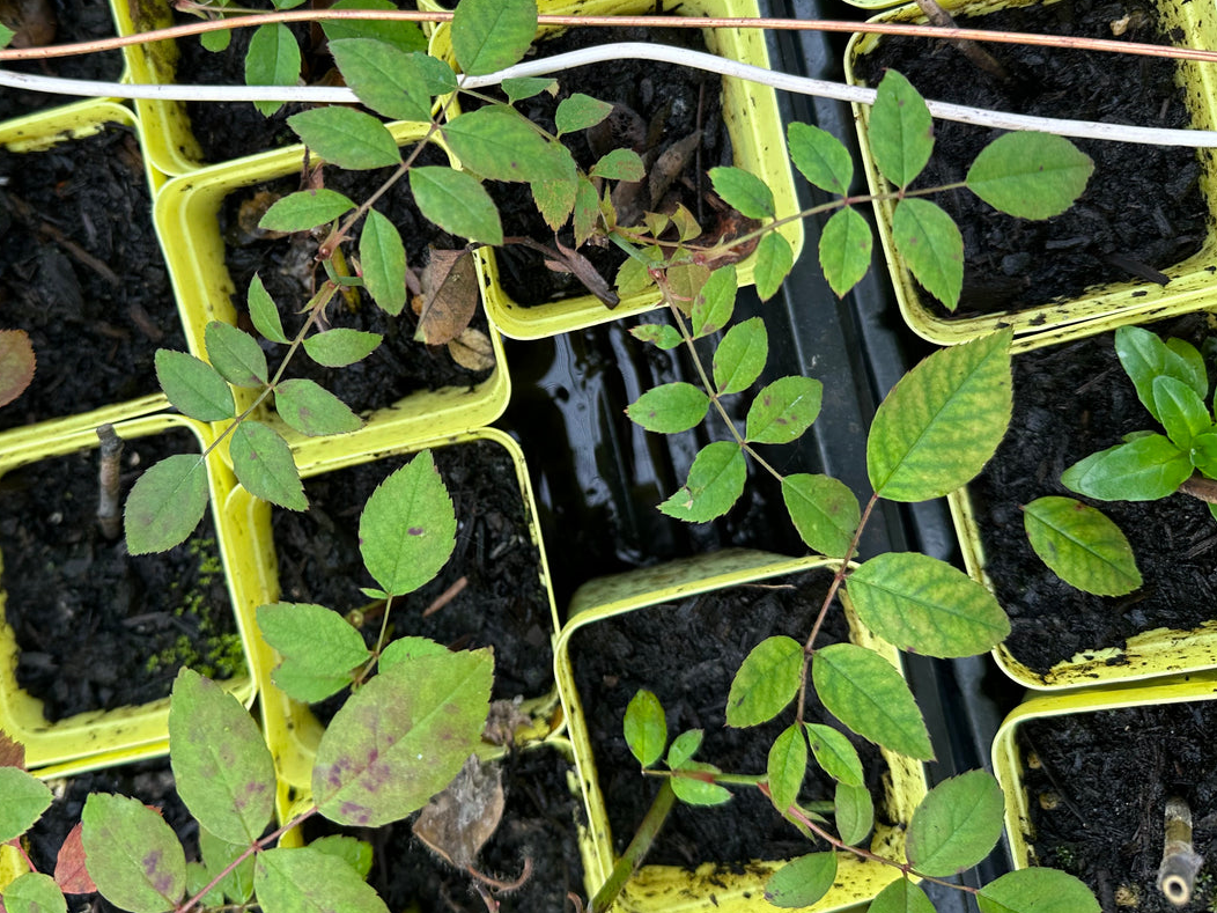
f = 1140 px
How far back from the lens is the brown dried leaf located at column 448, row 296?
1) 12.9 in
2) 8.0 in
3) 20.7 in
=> 2) 8.0 in
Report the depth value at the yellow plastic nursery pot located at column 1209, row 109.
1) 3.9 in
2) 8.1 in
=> 2) 8.1 in
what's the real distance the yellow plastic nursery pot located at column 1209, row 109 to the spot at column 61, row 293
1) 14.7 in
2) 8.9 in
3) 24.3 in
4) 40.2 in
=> 2) 8.9 in
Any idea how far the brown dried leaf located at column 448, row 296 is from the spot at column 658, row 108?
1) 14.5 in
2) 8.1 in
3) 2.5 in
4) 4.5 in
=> 3) 2.5 in
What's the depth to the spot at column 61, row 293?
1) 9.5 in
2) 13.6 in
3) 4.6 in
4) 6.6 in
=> 1) 9.5 in
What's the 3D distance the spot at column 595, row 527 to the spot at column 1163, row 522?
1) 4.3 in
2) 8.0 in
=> 1) 4.3 in
